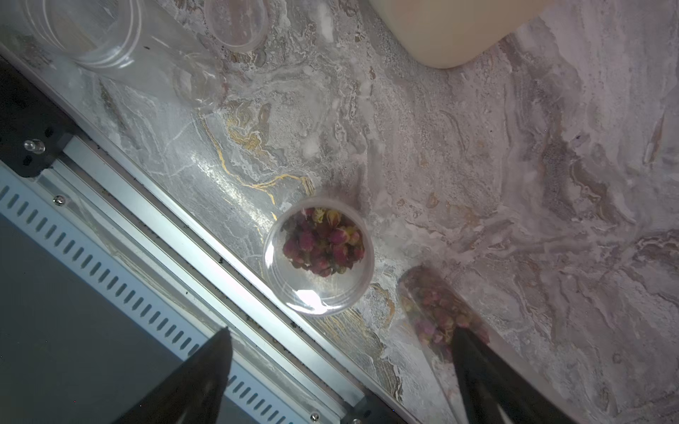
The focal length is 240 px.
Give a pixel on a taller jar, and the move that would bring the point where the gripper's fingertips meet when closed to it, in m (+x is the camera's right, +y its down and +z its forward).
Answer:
(437,312), offset (0.080, 0.030, 0.102)

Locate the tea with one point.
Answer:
(323,245)

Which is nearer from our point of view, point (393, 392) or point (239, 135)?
point (239, 135)

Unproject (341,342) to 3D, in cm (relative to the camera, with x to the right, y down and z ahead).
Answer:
(0.2, 14.8, 28.0)

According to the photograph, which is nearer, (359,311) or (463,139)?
(463,139)

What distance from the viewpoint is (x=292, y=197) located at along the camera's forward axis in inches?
9.98

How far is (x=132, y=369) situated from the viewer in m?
0.274

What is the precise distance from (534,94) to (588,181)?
0.111 metres

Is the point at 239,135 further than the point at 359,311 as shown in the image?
No

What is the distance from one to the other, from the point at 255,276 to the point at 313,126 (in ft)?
0.540

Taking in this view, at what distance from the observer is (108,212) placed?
0.250 metres

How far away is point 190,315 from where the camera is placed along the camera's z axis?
26.7 cm

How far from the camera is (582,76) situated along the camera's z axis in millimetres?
245

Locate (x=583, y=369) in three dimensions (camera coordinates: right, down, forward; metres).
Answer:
(0.302, 0.187, 0.295)

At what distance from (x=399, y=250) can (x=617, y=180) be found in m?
0.250

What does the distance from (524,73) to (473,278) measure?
21.0cm

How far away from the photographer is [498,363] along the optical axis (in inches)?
2.83

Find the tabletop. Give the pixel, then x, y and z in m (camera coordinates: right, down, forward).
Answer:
[477,164], at (0.147, -0.043, 0.254)

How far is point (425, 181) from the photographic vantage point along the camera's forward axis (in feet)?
0.837

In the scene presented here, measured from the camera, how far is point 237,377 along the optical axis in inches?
11.06

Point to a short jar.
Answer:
(320, 296)
